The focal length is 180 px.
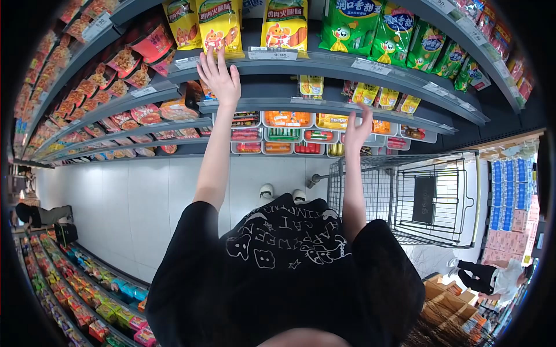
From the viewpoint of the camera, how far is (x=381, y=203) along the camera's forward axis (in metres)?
0.948

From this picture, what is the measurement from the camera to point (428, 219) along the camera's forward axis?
693 mm

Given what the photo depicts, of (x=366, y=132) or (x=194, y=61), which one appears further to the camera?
(x=366, y=132)

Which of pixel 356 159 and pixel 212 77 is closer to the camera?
pixel 212 77

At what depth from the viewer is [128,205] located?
4.370ft

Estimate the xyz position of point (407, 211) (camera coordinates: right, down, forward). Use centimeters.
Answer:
(76.8, 21.9, 85.1)

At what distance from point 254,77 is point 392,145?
92.9 centimetres

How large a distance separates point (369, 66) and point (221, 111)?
36.0 cm

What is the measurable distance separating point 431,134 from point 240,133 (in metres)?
1.119

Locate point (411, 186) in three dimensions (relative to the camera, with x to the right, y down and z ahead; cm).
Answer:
(78.1, 6.7, 84.0)

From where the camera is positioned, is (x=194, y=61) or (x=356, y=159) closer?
(x=194, y=61)

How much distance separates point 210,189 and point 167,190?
4.390ft

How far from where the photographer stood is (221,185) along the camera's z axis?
35.6 cm

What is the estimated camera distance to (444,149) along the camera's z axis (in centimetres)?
68.0

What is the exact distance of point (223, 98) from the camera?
1.228 ft

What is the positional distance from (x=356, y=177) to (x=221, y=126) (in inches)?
13.30

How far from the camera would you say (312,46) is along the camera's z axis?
1.091 ft

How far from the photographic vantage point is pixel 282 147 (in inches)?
49.50

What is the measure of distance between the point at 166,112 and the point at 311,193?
1092 mm

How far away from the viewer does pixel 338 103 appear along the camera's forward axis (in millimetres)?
554

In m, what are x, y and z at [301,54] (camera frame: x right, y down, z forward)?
(0.047, -0.259, 0.317)
